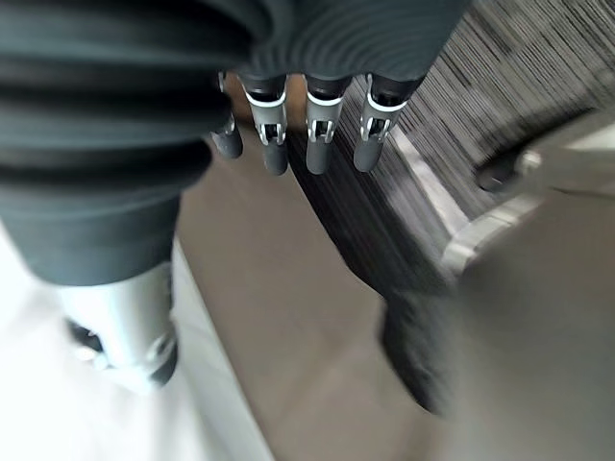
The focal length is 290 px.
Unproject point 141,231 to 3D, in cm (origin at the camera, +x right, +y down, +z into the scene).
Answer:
(-6.0, -0.4, 11.1)

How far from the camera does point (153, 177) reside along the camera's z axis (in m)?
0.087

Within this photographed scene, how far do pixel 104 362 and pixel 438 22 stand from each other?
7.83 inches

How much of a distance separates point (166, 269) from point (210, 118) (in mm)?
95

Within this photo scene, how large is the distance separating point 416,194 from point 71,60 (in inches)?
30.78

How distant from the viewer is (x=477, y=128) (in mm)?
646

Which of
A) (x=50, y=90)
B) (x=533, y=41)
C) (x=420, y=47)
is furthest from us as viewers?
(x=533, y=41)

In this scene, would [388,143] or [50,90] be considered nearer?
[50,90]

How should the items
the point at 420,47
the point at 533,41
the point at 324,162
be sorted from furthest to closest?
the point at 533,41
the point at 324,162
the point at 420,47

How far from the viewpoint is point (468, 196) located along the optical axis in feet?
2.230

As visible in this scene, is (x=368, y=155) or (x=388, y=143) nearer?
(x=368, y=155)

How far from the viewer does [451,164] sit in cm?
69.1

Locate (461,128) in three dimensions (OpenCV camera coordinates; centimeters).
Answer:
(37.1, -26.1, 66.5)

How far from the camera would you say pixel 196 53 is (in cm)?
5.2

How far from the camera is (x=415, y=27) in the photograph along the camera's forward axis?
0.064m

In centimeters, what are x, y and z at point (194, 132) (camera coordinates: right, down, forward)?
(-2.4, -2.5, 6.6)

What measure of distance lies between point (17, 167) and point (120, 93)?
0.044 m

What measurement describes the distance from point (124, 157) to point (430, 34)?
3.31 inches

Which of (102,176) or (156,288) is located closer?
(102,176)

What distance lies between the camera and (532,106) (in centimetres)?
57.9

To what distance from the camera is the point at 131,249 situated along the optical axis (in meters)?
0.114

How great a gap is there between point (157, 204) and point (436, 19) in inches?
3.82

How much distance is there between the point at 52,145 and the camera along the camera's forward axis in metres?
0.067
